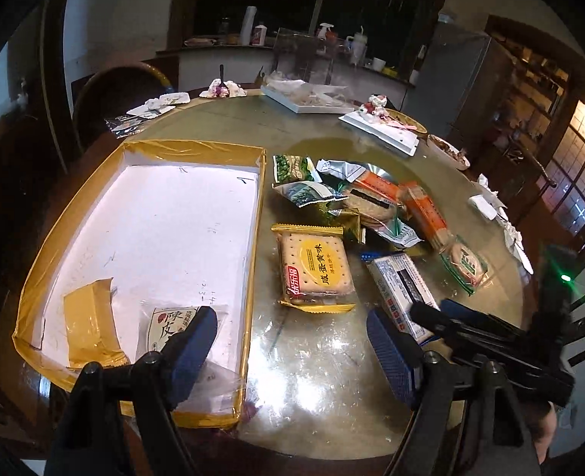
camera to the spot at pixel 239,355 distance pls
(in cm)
Approx. 16.6 cm
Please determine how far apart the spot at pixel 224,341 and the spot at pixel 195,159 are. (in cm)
Approx. 25.0 cm
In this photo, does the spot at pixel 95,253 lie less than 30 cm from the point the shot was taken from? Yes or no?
Yes
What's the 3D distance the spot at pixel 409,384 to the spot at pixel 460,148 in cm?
Approx. 189.4 cm
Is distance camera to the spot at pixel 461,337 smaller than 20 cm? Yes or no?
Yes
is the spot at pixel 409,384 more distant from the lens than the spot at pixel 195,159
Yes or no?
No
